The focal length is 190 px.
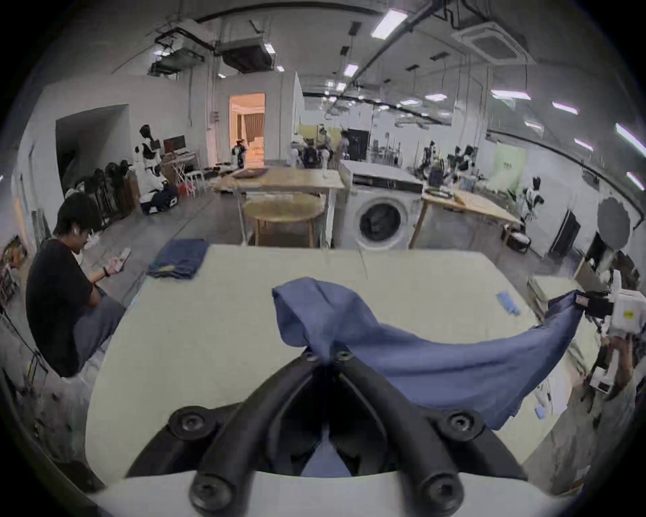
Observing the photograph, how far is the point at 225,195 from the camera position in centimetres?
315.6

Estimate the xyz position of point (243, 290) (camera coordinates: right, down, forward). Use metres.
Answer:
(-0.297, 0.119, 0.671)

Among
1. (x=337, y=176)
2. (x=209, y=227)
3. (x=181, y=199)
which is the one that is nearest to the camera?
(x=337, y=176)

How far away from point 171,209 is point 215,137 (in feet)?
11.322

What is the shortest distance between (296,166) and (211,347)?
2.514 metres

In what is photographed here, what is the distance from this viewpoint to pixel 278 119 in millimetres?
4632

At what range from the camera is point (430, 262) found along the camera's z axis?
36.81 inches

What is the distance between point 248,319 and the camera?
0.575 meters

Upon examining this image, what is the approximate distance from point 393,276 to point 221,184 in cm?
131.1

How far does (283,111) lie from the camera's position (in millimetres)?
4492

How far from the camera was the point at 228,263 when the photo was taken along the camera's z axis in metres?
0.781

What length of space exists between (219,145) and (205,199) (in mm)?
3139

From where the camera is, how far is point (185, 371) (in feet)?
1.266

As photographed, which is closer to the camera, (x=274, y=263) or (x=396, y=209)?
(x=274, y=263)

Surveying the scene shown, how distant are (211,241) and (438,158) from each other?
7208 mm

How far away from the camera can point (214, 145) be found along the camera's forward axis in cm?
451.3

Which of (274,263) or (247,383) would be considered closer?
(247,383)

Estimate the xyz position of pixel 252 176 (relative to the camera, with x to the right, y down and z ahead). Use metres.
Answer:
(-0.569, -0.669, 1.389)

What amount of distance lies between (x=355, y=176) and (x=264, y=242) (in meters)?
1.155

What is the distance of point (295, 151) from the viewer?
235.8 centimetres

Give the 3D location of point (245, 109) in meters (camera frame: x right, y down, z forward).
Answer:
(-2.405, -4.595, 4.392)

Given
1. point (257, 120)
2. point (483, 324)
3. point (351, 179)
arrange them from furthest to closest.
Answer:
point (257, 120) > point (351, 179) > point (483, 324)

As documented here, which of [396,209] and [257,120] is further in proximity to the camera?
[257,120]
